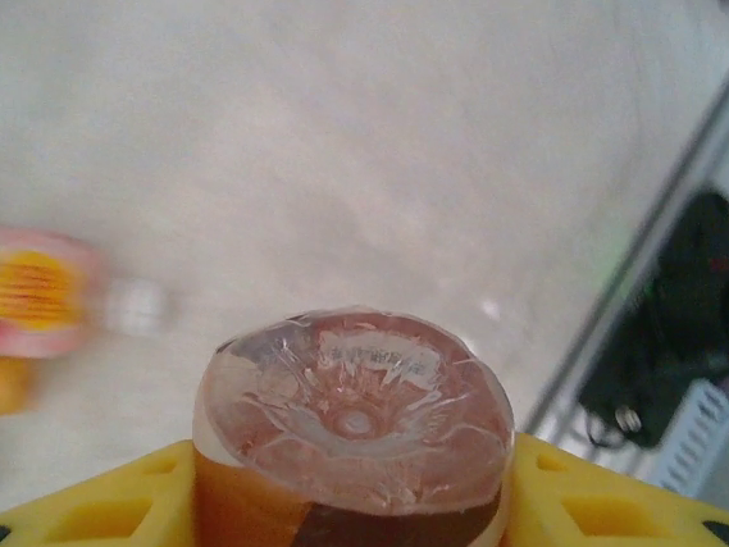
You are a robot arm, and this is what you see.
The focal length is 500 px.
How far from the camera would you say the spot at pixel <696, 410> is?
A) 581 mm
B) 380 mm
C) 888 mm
B
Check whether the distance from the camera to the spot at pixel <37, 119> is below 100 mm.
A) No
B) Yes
A
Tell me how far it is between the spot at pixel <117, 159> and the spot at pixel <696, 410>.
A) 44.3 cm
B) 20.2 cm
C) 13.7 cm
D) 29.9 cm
A
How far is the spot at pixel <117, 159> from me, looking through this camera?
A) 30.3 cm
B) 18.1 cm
A
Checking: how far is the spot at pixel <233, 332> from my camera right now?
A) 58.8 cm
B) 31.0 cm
B
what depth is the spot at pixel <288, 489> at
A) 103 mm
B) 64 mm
B
